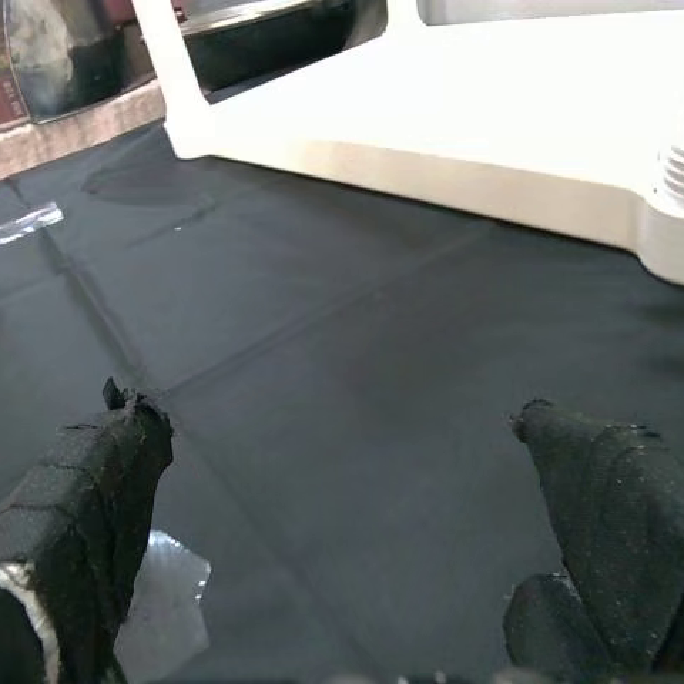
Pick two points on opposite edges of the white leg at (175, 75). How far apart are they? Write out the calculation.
Real size ≈ 3.5 cm
Opposite edges: (158, 80), (194, 71)
Apparent size = sqrt((194 - 158)^2 + (80 - 71)^2) = 37 px
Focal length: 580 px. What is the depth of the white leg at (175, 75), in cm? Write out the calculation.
Distance from the camera = focal length * real size / apparent size = 580 * 3.5 / 37 = 54.9 cm
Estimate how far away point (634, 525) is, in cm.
7.3
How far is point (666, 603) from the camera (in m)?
0.067
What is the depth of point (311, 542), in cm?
19.6
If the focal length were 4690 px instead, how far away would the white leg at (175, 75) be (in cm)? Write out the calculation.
Distance from the camera = focal length * real size / apparent size = 4690 * 3.5 / 37 = 443.6 cm
